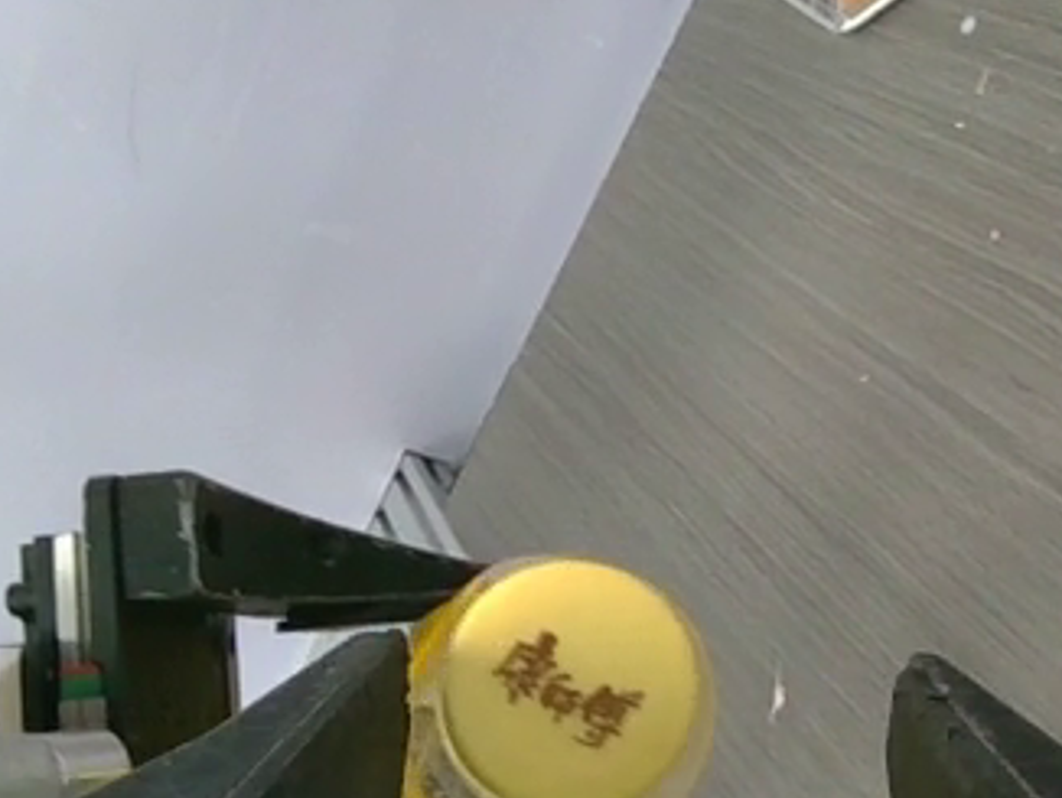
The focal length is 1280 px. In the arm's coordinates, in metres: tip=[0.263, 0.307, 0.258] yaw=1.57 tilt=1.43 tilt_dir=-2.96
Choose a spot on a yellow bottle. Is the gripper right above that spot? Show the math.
Yellow bottle: at (565, 679)
Spot straight below the gripper: (642, 670)
Offset right in the picture ≈ -0.001 m
Offset up in the picture ≈ -0.003 m
Picture right, in the arm's axes = (cos(yaw), sin(yaw)) = (cos(1.57), sin(1.57)) = (0.001, 1.000)
Picture up, in the arm's axes = (-sin(yaw), cos(yaw)) = (-1.000, 0.001)
Move = offset right * picture right + offset up * picture up = -0.001 * (0.001, 1.000) + (-0.003) * (-1.000, 0.001) = (0.003, -0.001) m
New position = tip + move = (0.263, 0.307) + (0.003, -0.001) = (0.266, 0.306) m
Distance to move = sqrt(0.003^2 + (-0.001)^2) = 0.003 m
Lined up (within 0.02 m)? 0.003 < 0.02, so yes
